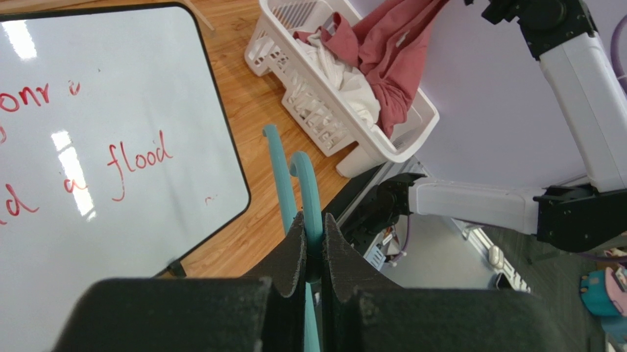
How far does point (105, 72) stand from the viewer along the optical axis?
324 mm

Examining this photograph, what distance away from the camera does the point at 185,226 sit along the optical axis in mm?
420

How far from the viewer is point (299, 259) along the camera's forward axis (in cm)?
9.1

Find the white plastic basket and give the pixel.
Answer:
(412, 132)

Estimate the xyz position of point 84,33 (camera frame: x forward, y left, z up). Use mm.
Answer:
(306, 227, 142)

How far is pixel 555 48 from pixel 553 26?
0.078 feet

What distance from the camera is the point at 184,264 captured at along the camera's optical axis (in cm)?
44.5

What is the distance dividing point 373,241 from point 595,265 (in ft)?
13.53

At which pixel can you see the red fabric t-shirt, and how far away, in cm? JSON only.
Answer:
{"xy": [390, 51], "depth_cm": 69.8}

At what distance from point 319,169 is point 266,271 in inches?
23.25

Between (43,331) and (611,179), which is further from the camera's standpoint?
(611,179)

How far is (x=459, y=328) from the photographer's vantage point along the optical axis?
0.03 m

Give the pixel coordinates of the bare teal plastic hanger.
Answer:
[309,183]

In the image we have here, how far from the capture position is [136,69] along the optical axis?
348 mm

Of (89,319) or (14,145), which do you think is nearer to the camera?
(89,319)

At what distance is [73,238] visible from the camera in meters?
0.32

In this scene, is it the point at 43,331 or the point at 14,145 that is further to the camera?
the point at 43,331

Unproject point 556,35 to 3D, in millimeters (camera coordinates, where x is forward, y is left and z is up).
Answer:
(357, -271, 163)

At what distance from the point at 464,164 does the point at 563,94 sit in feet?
1.52

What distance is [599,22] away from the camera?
554 mm
